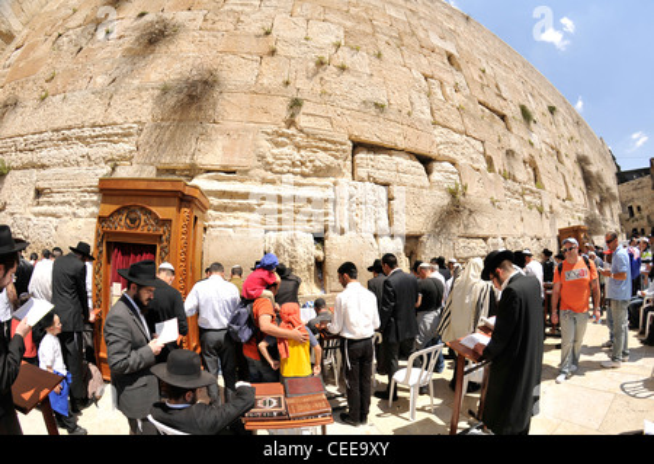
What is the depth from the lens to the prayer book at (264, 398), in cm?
212.1
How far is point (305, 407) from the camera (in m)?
2.113
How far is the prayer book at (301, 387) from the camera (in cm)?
240.8
